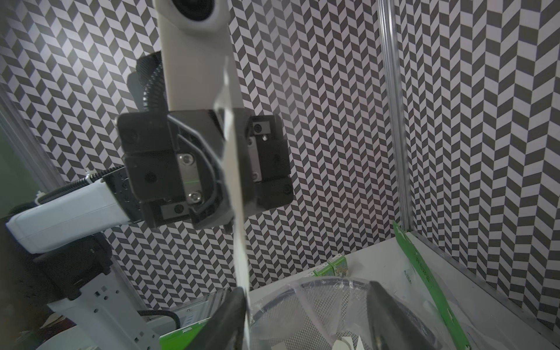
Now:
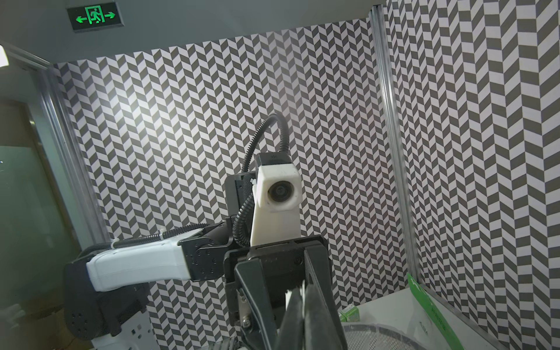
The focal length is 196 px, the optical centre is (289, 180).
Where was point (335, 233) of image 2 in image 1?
[324, 184]
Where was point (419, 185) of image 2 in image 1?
[417, 125]
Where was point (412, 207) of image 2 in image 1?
[408, 151]
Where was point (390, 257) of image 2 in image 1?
[383, 206]
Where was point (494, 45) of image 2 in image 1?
out of view
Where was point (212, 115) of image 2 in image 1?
hidden
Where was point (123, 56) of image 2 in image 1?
out of view
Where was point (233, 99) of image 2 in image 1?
hidden
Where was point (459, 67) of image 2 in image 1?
out of view
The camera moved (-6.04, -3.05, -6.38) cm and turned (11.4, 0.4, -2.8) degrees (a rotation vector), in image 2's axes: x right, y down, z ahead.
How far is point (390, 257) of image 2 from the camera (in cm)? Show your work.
Same point in image 1: (383, 206)
Lens distortion: small
With the camera's turn undone = (383, 206) rotated by (-11.4, -0.4, 2.8) degrees = (384, 252)
Shift in x = 384 - 390 = -6 px, too small to triangulate
Depth ~ 75.4 cm
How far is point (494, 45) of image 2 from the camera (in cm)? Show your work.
Same point in image 1: out of view, so can't triangulate
Depth ~ 37.0 cm
